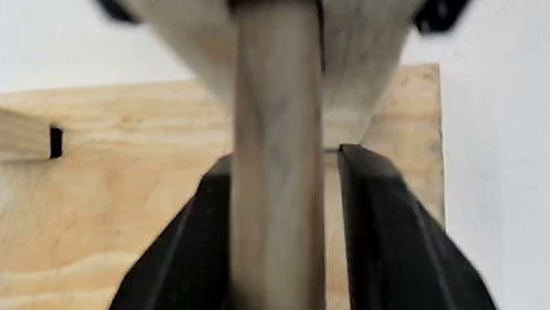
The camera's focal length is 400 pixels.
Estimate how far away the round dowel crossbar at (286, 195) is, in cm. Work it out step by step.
Physical size ≈ 1.3 cm
Edge pixels: (231, 196), (322, 195)
Apparent size = √((322 - 231)² + (196 - 195)²) = 91 px
Depth = focal length · physical size / apparent size = 400 · 1.3 / 91 = 5.7 cm
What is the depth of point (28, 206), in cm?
19.0
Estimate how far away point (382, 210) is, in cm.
6.8
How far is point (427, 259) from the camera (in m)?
0.060
